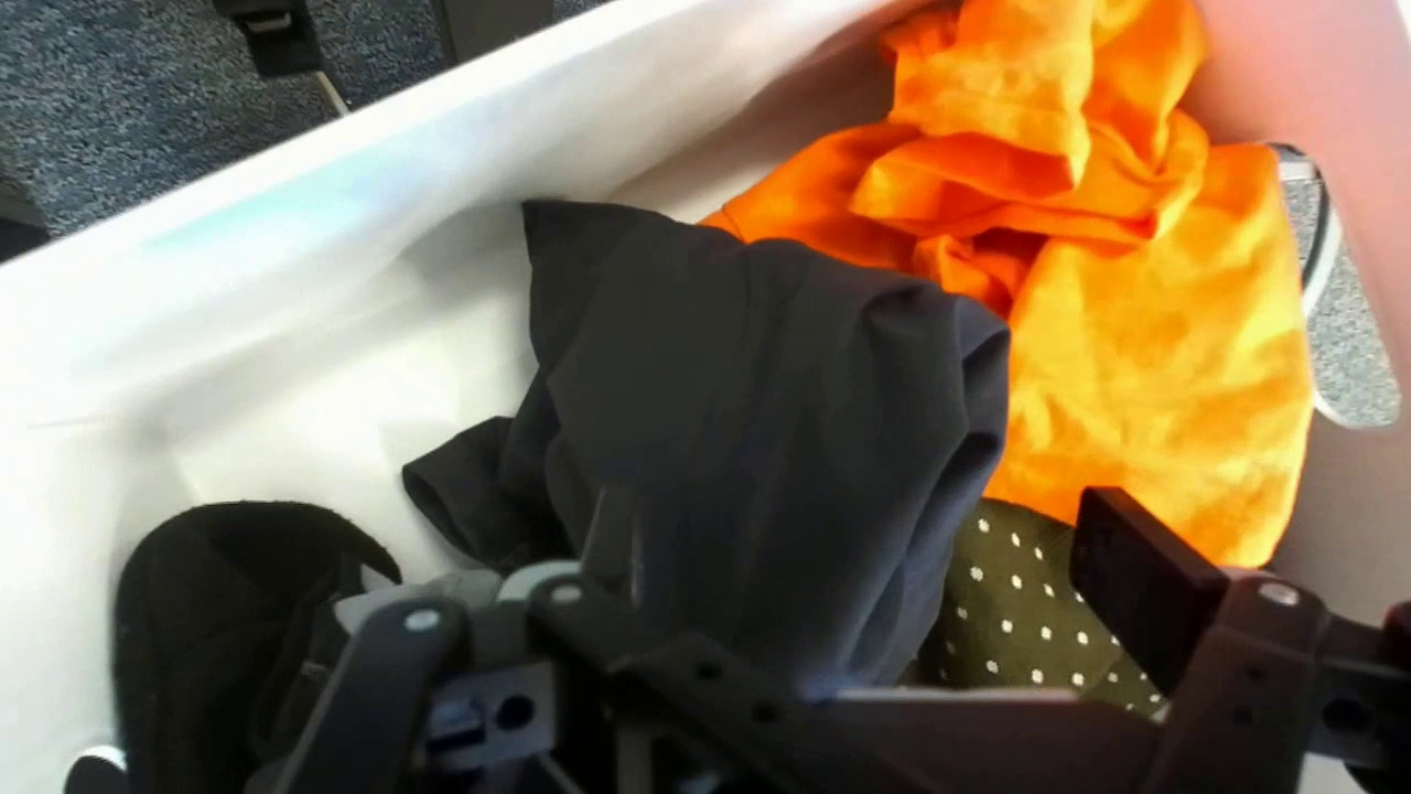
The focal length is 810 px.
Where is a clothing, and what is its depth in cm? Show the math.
Position in the image: (1036, 189)
Opposite edges: (886, 52), (1303, 457)
Size in pixels = sqrt((1303 - 886)^2 + (457 - 52)^2) = 581 px
Real size ≈ 16.8 cm
Depth = focal length * real size / size in pixels = 810 * 16.8 / 581 = 23.4 cm
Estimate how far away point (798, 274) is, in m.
0.21
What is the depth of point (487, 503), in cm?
29.2
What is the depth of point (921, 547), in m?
0.19
